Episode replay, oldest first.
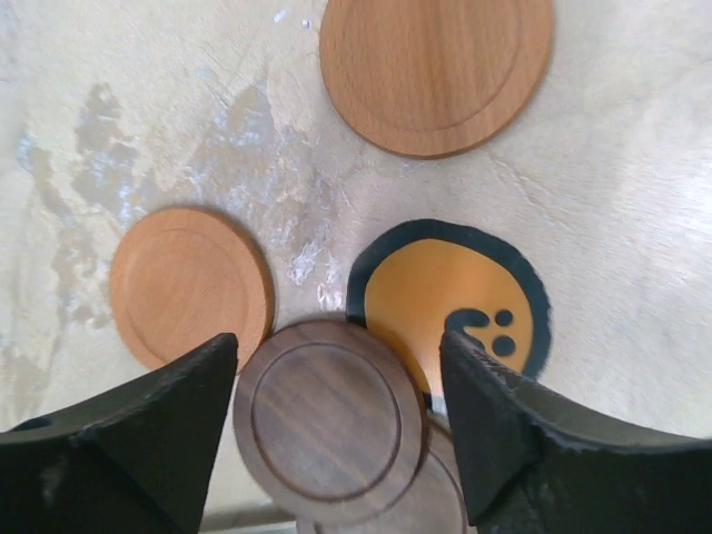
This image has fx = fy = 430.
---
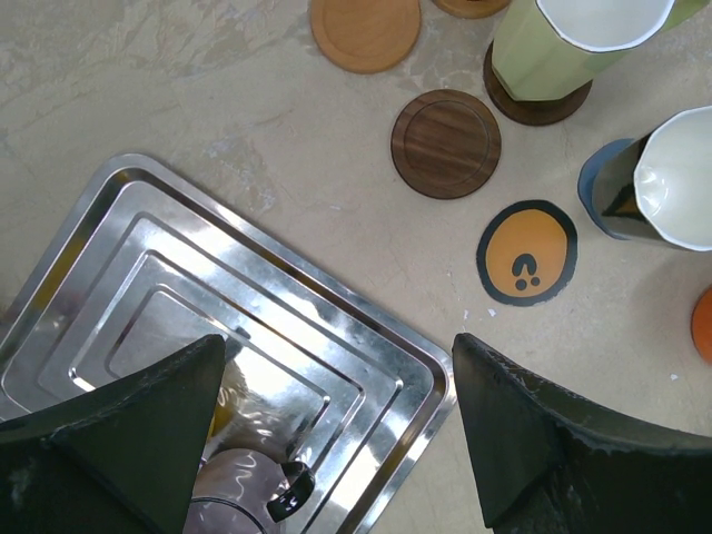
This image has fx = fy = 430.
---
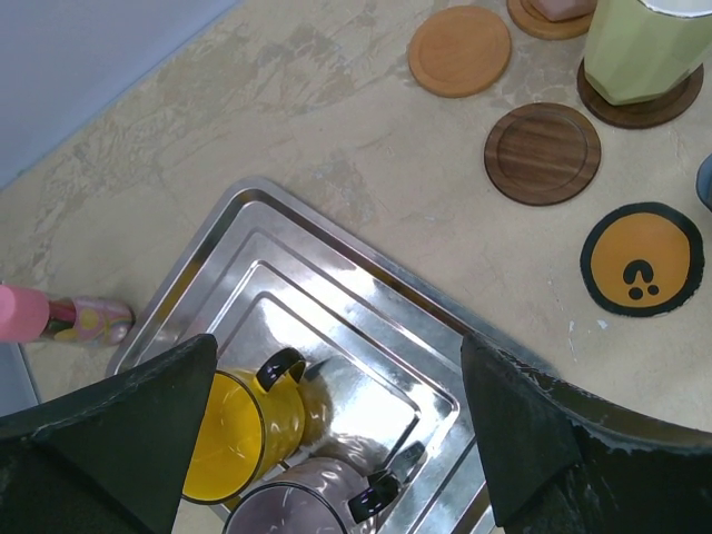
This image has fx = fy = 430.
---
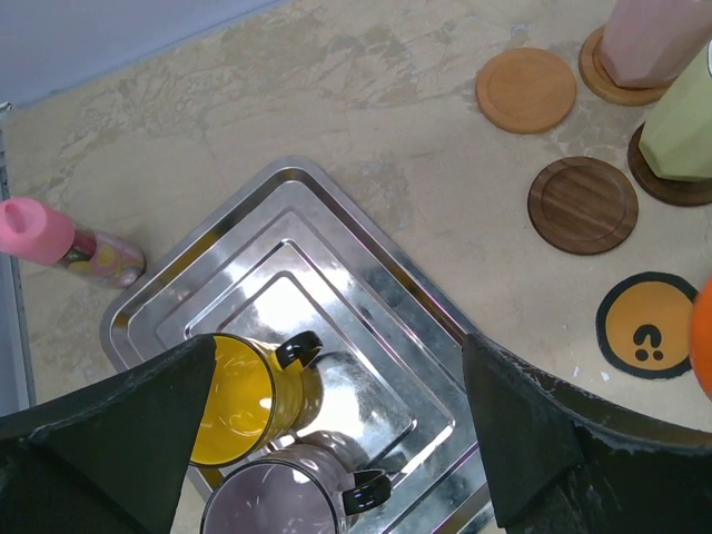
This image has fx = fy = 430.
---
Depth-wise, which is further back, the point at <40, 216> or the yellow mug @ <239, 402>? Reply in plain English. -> The yellow mug @ <239, 402> is farther.
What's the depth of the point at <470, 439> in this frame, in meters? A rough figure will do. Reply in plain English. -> The point at <470, 439> sits about 0.34 m away.
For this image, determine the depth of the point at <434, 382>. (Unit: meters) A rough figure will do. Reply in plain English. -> Its depth is about 0.36 m.
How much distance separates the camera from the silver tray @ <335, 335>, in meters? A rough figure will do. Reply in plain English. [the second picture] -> That's 0.36 m.
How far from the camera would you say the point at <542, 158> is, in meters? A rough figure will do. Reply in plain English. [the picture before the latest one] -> 0.35 m or so.
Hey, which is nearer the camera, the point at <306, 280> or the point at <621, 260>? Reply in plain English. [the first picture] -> The nearer one is the point at <621, 260>.
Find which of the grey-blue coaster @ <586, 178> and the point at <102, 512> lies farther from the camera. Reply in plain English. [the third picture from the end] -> The more distant is the grey-blue coaster @ <586, 178>.
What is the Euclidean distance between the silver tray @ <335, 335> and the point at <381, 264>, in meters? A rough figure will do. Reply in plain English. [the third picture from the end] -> Estimated: 0.07 m.
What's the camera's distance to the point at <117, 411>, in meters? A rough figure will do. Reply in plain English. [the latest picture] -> Depth: 0.09 m.
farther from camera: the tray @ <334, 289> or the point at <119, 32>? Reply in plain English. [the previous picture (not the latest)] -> I think the point at <119, 32>.
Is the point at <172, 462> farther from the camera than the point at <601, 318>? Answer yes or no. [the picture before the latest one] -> no
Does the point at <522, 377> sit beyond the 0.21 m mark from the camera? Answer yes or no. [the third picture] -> no
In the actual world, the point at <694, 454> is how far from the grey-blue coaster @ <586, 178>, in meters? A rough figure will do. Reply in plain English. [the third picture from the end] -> approx 0.36 m
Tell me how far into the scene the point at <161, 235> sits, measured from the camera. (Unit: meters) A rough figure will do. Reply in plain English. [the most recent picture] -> 0.42 m from the camera.
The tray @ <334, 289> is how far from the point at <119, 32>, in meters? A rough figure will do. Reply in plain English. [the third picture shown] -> 0.36 m or so.
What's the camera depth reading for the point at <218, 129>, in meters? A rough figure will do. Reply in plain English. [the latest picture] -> 0.44 m or so.
